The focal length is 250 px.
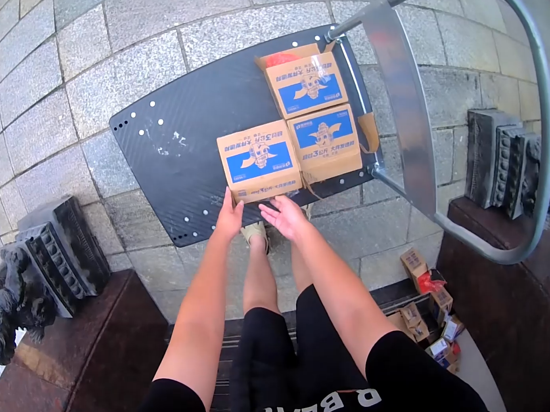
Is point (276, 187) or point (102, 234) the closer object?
point (276, 187)

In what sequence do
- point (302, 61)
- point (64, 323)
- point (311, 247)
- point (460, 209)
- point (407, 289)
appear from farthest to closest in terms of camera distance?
point (407, 289), point (460, 209), point (64, 323), point (302, 61), point (311, 247)

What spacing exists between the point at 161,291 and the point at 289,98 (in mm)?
1212

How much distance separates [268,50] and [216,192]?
504 mm

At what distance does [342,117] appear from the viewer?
0.660 metres

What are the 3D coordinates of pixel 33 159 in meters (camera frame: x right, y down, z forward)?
(-1.252, -0.246, 0.792)

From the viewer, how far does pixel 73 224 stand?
0.886 meters

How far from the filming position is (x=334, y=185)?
0.846 m

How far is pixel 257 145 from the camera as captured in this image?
658mm

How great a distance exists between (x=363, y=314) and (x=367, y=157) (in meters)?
0.611

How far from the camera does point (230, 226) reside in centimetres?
56.5

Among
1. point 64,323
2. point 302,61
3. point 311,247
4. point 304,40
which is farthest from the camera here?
point 64,323

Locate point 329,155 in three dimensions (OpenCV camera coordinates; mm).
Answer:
(162, -145, 700)

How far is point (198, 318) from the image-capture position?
0.351 metres

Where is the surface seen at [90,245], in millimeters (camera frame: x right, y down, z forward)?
(-935, 213, 982)

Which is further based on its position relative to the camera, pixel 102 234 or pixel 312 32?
pixel 102 234

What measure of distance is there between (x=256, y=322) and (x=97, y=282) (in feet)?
2.926

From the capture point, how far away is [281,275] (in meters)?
1.245

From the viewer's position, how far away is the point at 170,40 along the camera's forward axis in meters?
0.729

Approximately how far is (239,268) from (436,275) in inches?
53.01

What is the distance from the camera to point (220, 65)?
64.6 centimetres

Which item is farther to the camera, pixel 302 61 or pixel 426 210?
pixel 302 61

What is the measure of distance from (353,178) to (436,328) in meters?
1.290
